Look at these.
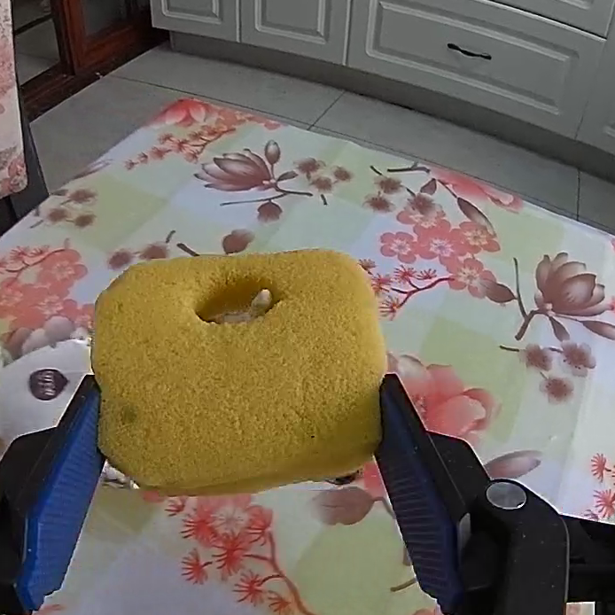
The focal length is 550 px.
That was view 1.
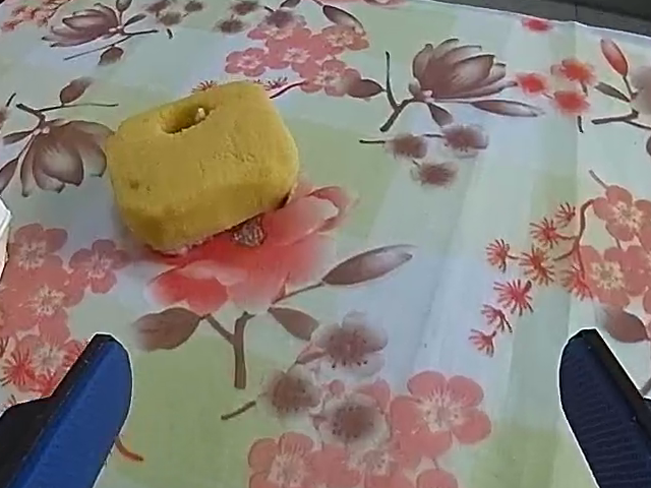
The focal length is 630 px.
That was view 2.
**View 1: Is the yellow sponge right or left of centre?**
left

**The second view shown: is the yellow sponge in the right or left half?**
left

